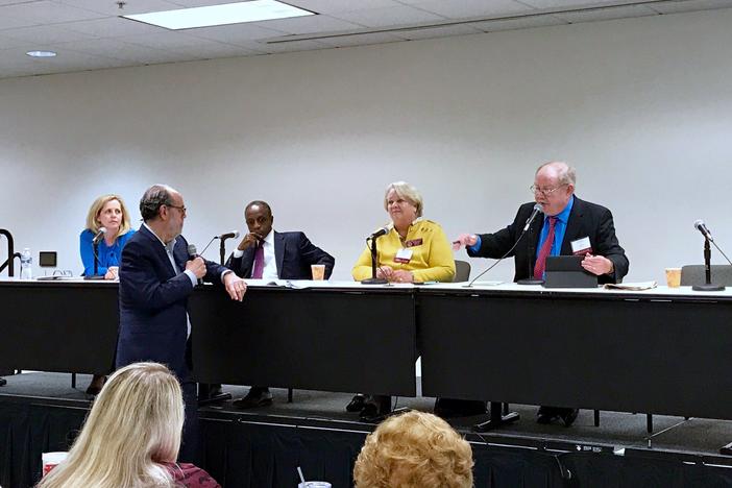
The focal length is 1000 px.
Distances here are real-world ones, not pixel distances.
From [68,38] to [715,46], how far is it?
211 inches

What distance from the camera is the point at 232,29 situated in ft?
27.5

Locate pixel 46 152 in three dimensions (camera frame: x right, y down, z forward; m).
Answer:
(-3.51, -1.00, 11.00)

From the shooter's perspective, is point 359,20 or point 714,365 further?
point 359,20

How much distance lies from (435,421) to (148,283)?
2734 mm

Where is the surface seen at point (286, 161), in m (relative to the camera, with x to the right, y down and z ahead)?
(-0.77, -0.80, 9.60)

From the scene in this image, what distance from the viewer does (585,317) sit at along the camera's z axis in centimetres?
445

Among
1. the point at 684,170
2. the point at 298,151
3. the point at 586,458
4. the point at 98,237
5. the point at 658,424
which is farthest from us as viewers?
the point at 298,151

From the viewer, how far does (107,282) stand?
18.6ft

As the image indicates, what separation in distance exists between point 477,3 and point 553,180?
251 cm

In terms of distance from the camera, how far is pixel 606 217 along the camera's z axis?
527 centimetres

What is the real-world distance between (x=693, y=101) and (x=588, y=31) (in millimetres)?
1030

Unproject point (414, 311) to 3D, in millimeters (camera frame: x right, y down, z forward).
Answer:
(234, 325, 4828)

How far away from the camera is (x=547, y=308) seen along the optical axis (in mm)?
4539

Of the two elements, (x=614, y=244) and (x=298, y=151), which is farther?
(x=298, y=151)

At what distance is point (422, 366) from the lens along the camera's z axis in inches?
191

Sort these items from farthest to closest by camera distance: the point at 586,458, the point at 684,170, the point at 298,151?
the point at 298,151 → the point at 684,170 → the point at 586,458

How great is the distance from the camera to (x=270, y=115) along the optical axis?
381 inches

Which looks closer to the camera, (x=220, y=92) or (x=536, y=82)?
(x=536, y=82)

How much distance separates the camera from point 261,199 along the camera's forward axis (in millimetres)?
9711

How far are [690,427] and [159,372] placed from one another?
3.35 meters

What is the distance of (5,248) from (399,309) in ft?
25.2

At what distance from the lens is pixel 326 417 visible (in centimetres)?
533
